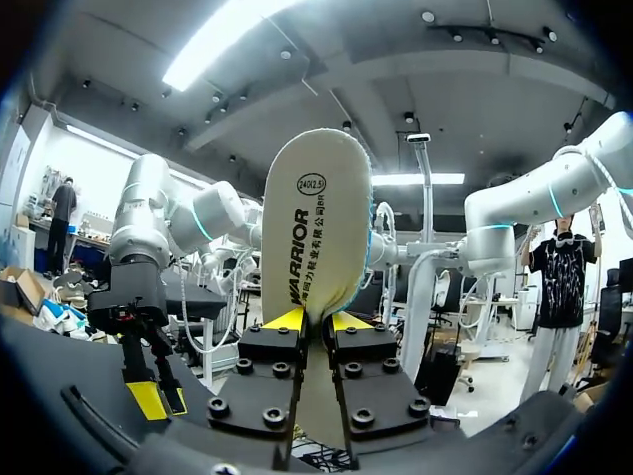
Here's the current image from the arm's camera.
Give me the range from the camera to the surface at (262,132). 341.9 cm
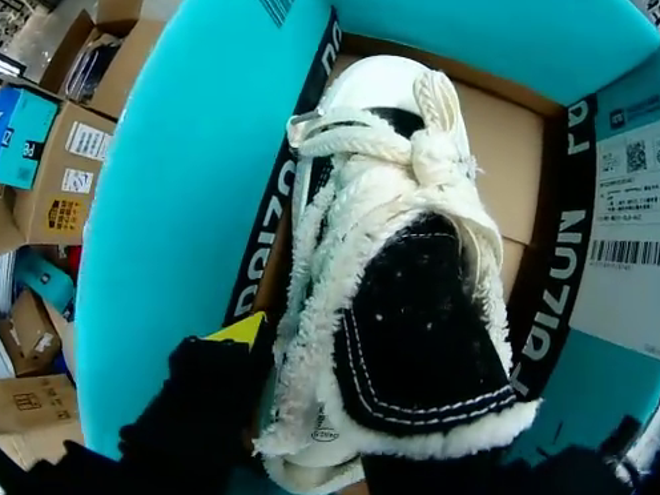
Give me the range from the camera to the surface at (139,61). 73.8 cm
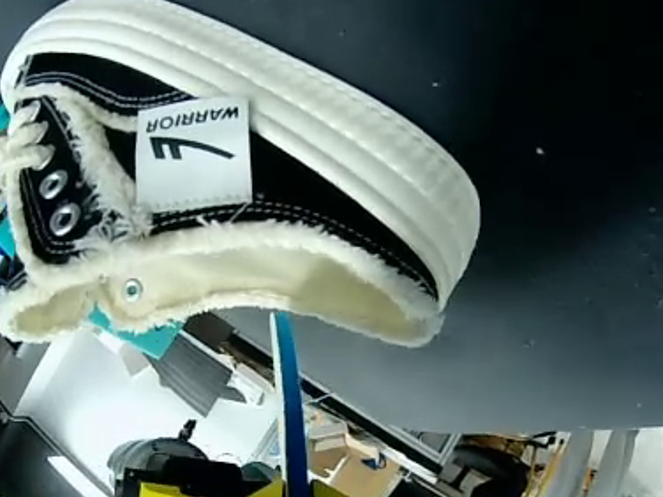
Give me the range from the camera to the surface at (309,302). 15.8 cm
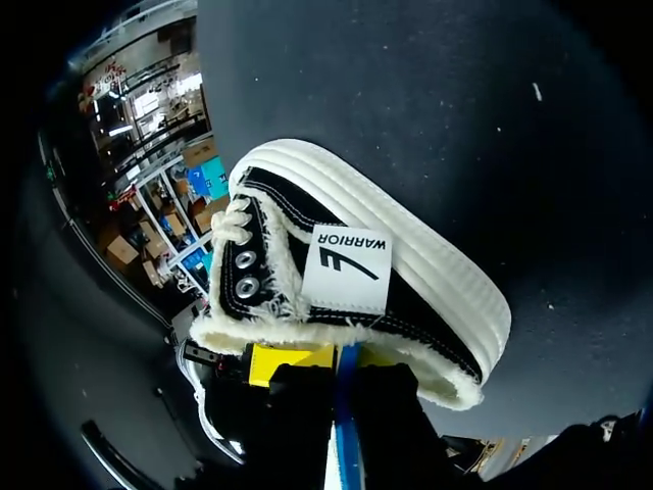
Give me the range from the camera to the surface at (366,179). 11.5 cm
